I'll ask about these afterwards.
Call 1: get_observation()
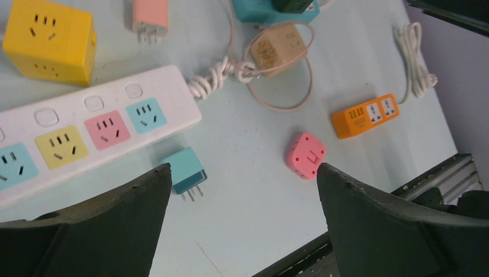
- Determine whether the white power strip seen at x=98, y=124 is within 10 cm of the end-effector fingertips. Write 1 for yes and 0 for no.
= 0
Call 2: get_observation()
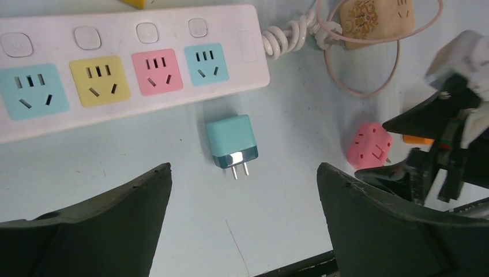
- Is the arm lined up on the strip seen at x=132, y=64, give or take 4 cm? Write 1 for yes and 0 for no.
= 0
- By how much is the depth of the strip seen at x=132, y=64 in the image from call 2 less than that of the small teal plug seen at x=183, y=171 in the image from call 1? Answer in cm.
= 9.5
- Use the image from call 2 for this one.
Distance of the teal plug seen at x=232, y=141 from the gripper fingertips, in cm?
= 8.7
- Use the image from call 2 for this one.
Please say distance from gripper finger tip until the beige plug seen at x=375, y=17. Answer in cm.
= 24.0
